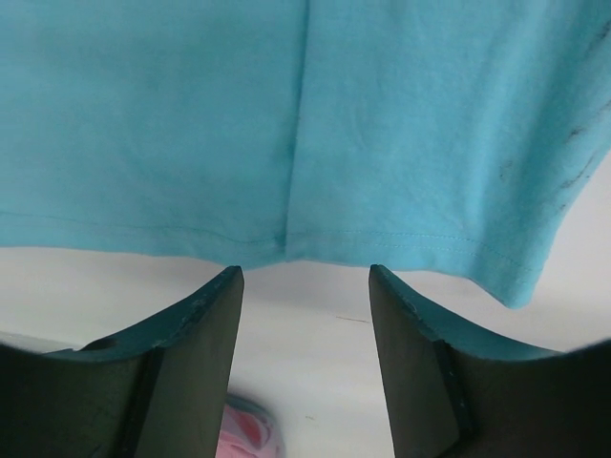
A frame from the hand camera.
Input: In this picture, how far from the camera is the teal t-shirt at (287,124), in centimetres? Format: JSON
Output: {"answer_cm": 14.9}
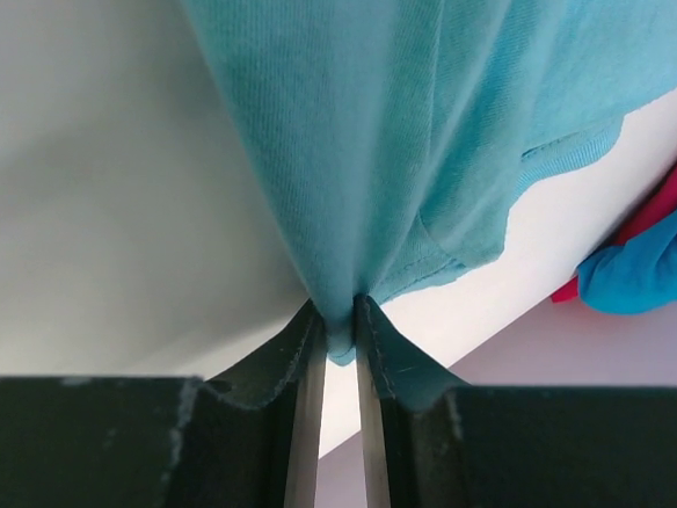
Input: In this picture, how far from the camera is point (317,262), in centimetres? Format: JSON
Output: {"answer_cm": 11.9}
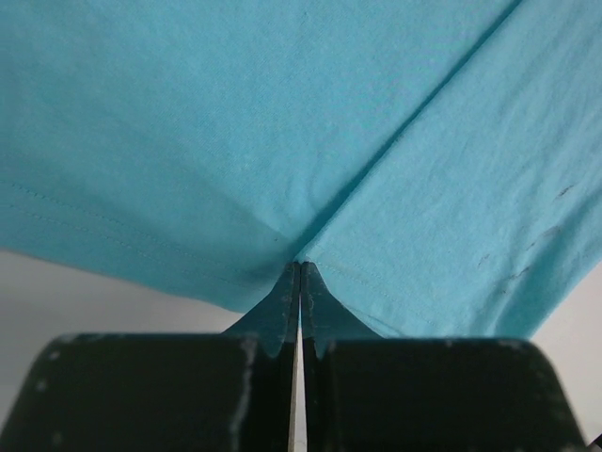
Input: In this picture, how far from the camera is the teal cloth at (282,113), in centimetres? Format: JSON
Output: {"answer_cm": 12.9}
